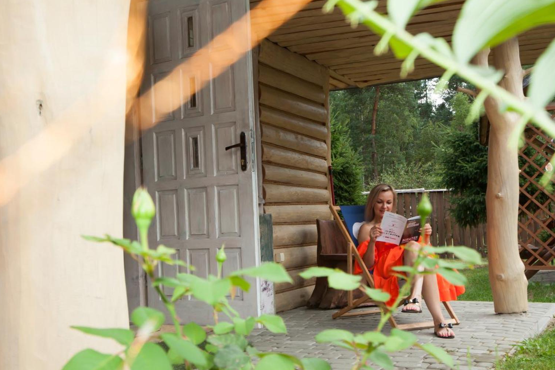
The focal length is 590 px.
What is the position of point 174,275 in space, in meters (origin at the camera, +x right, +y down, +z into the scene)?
(-0.77, 0.68, 4.46)

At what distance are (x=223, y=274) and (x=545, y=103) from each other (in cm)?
412

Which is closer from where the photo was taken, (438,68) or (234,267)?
(234,267)

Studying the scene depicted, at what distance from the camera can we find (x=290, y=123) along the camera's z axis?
21.7 ft

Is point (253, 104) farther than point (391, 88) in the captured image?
No

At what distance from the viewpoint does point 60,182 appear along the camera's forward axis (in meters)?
1.41

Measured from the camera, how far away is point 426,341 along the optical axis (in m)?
3.88

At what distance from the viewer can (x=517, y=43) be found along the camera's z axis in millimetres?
5049

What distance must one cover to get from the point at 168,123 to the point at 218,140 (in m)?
0.56

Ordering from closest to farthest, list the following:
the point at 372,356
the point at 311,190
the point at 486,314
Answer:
the point at 372,356 → the point at 486,314 → the point at 311,190

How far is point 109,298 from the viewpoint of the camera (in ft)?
4.71

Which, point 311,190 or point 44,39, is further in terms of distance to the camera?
point 311,190

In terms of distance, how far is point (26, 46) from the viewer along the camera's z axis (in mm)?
1429

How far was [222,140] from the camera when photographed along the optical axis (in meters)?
4.56

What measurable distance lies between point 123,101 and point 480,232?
1212cm

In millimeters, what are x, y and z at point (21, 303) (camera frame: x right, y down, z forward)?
(-578, 269, 1360)

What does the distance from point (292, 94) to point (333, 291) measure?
2.28 m

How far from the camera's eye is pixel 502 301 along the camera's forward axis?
4.88m

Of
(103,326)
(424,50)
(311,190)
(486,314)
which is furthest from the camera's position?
(311,190)

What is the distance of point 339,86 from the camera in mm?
8271

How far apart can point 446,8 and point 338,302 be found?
117 inches

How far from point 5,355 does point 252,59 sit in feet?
16.2

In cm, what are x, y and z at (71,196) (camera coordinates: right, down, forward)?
(-48, 3, 141)
